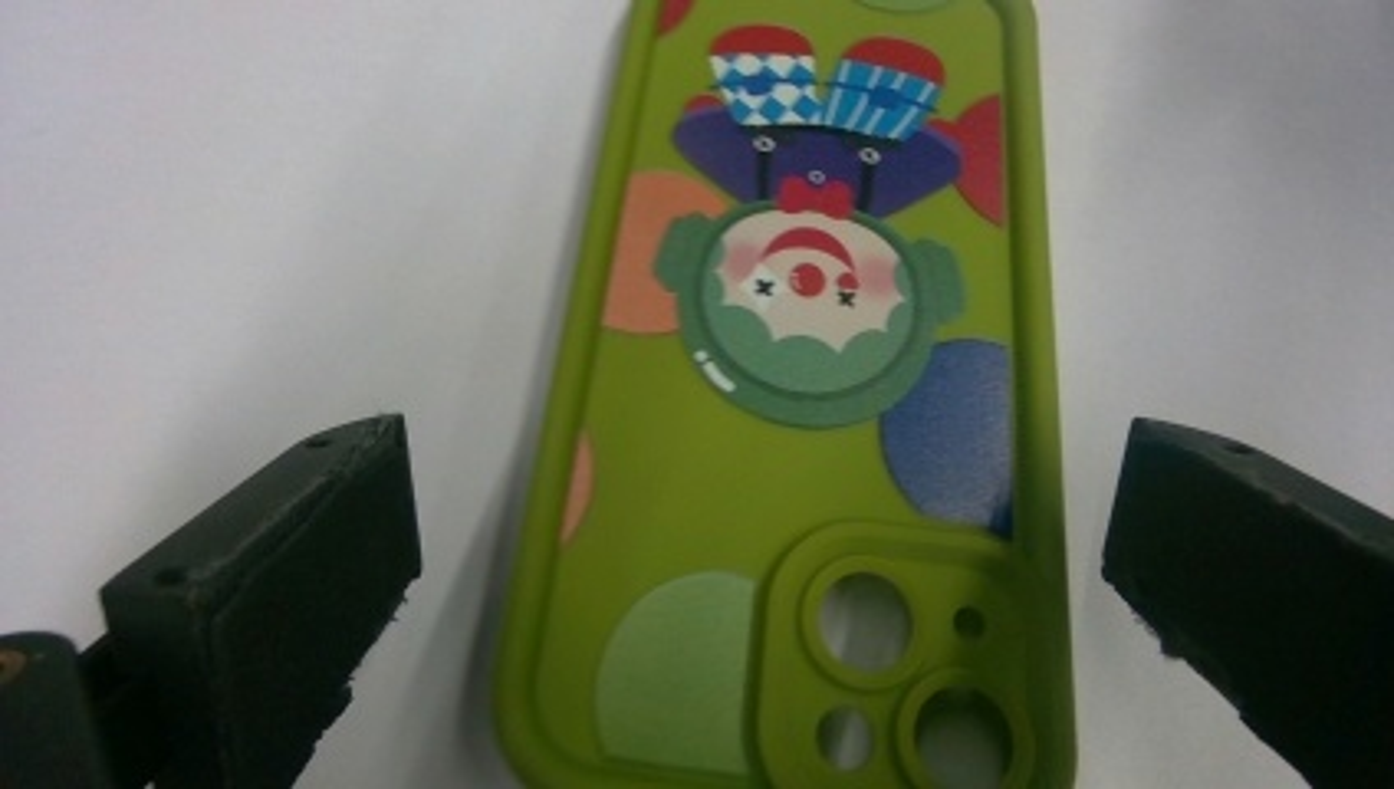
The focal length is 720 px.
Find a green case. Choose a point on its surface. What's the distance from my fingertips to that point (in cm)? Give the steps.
Where the fingertips would meet: pixel (757, 442), depth ≈ 11.4 cm
Green case: pixel (790, 445), depth ≈ 10.3 cm
Ahead = object depth - fingertip depth = 10.3 - 11.4 = -1.1 cm
Right of the fingertips ≈ 0.4 cm
Down from the fingertips ≈ 0.0 cm
Total distance = sqrt(ahead^2 + right^2 + down^2) = sqrt((-1.1)^2 + 0.4^2 + 0.0^2) = 1.2 cm
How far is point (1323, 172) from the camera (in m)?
0.135
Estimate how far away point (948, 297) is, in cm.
11.2
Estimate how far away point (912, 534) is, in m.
0.098
